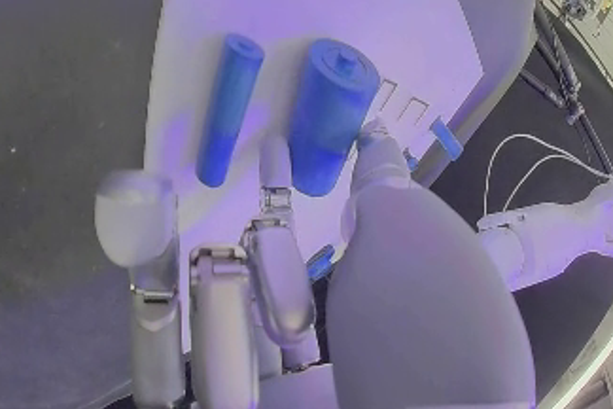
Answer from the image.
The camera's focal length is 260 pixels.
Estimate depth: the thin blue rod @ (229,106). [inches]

approximately 3.2 inches

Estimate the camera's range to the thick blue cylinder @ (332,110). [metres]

approximately 0.101 metres

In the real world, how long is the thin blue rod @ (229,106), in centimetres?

approximately 4.9 centimetres

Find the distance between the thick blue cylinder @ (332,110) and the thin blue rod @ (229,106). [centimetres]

approximately 4.1 centimetres

